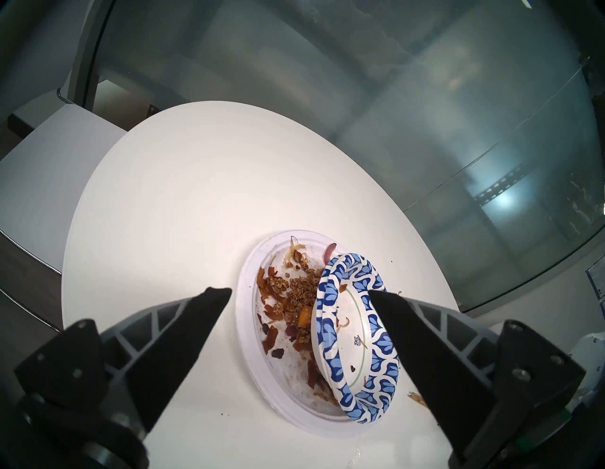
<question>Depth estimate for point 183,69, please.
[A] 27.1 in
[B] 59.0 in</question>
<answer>[A] 27.1 in</answer>
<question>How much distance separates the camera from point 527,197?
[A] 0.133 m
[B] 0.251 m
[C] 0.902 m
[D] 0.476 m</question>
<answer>[C] 0.902 m</answer>
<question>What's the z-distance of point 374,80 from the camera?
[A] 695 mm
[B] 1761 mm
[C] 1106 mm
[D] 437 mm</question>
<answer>[A] 695 mm</answer>
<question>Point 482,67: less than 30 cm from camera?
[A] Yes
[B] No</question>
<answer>[B] No</answer>
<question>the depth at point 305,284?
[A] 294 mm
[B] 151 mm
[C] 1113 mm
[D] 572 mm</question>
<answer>[A] 294 mm</answer>
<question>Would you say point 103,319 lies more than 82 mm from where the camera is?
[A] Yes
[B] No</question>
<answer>[A] Yes</answer>
